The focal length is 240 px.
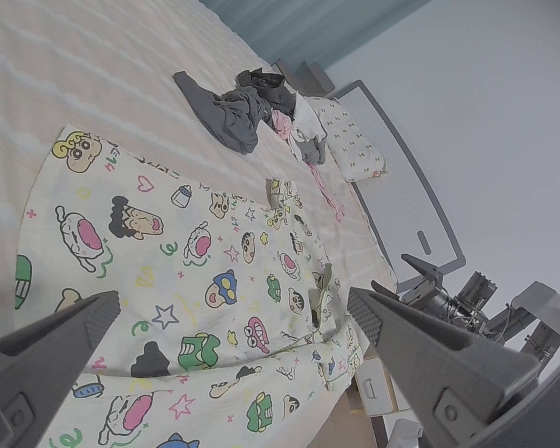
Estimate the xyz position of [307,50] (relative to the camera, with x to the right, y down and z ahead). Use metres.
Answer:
(0.268, -1.320, 1.602)

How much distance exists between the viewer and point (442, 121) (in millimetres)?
1414

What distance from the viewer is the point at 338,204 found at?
929 millimetres

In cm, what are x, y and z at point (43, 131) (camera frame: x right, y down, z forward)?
(-21.8, -7.7, 14.8)

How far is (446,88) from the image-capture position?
1.389m

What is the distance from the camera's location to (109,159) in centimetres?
20.5

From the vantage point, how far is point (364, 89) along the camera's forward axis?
1.680m

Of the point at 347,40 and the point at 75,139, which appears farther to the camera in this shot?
the point at 347,40

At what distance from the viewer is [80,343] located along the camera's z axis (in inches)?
2.40

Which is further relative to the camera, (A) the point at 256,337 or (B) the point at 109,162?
(A) the point at 256,337

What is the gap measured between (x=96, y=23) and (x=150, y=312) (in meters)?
0.434

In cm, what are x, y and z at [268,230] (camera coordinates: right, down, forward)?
(-2.0, 1.2, 44.8)

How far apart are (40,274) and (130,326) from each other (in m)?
0.083

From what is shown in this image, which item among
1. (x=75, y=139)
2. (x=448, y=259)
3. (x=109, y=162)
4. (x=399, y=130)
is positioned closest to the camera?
(x=75, y=139)

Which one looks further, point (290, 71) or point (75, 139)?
point (290, 71)

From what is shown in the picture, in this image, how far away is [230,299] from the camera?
29.5cm

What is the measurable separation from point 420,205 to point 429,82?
87.0cm

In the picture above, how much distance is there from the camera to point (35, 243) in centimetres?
12.7

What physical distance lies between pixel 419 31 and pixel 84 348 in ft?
7.715

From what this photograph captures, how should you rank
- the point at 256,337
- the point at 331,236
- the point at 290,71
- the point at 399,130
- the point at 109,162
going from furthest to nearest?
the point at 290,71
the point at 399,130
the point at 331,236
the point at 256,337
the point at 109,162

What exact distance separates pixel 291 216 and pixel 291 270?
0.141 m

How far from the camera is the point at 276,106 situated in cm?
70.5

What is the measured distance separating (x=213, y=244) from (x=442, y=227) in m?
1.537
